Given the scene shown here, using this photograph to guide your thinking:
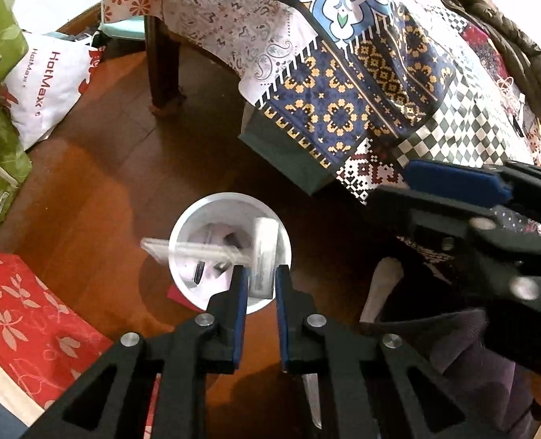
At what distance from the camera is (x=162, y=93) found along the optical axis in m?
0.496

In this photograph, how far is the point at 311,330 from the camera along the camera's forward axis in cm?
7.3

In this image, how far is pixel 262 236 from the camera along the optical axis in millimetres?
113

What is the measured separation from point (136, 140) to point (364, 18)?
545 millimetres

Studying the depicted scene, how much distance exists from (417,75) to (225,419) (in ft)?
2.526

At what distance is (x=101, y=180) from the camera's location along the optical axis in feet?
1.551

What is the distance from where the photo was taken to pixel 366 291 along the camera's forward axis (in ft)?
2.070

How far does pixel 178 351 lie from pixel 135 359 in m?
0.014

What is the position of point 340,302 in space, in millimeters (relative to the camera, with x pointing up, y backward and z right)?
(-220, -600, 185)

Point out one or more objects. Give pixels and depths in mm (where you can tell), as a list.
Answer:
- patchwork quilt (363, 75): 222 mm
- white plastic bag (44, 87)
- white round bin (188, 234)
- silver razor (264, 258): 114 mm
- pale slipper (379, 290): 571 mm
- red floral box (24, 314)

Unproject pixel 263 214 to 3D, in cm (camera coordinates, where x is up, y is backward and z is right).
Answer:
(0.9, -39.4, -1.1)

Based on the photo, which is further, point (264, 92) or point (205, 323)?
point (264, 92)

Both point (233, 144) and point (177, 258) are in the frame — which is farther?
point (233, 144)

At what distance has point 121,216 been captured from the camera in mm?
478

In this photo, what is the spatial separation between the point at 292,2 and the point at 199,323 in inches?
9.82

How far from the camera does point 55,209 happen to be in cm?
42.0

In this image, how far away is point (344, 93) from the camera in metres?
0.232
